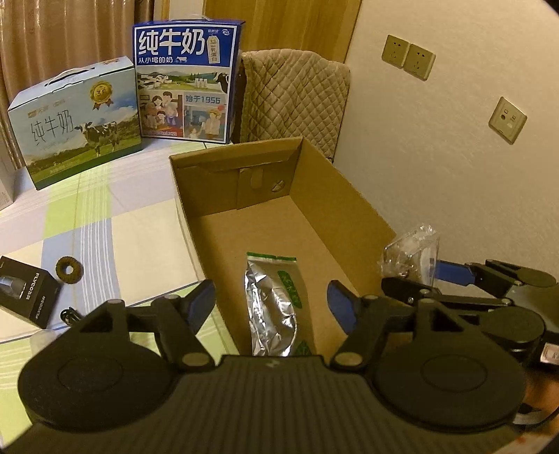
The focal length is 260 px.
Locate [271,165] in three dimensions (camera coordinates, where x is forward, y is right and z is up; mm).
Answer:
(407, -2, 89)

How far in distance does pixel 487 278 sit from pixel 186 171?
0.369 metres

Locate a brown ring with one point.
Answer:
[69, 270]

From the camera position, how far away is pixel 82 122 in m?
0.379

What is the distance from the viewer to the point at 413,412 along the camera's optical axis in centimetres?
3.8

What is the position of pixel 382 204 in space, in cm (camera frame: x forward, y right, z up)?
(84.0, 37.7, 6.0)

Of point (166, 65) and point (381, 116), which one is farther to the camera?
point (381, 116)

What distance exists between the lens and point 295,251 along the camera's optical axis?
409 millimetres

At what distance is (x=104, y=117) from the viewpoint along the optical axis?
0.406 m

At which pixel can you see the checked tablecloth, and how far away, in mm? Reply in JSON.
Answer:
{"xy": [104, 216], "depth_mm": 388}

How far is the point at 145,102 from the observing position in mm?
485

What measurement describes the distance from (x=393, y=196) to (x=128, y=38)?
135.2 cm

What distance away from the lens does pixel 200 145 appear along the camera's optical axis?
1.840 ft

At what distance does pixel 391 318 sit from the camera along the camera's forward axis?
3.31 inches

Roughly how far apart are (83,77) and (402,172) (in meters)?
0.863

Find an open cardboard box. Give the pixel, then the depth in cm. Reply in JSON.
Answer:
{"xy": [349, 188], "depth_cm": 33.7}

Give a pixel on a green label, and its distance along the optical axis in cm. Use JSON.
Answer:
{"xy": [289, 288], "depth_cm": 31.7}

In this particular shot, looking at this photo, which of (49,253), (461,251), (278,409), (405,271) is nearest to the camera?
(278,409)

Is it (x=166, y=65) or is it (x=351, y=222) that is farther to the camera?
(x=166, y=65)

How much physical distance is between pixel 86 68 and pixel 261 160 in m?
0.429

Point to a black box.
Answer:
[24,289]

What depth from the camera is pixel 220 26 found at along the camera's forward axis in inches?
14.79
